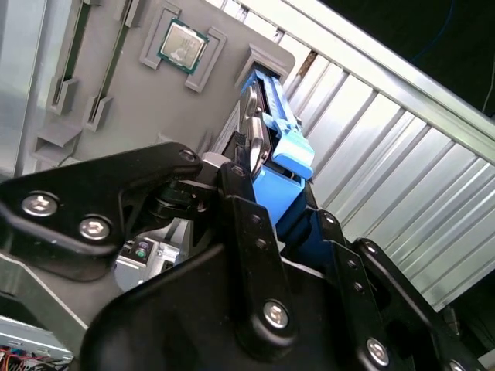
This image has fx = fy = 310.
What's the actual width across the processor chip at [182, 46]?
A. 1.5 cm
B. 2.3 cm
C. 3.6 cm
C
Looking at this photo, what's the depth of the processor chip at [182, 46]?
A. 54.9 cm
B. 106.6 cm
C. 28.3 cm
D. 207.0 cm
C
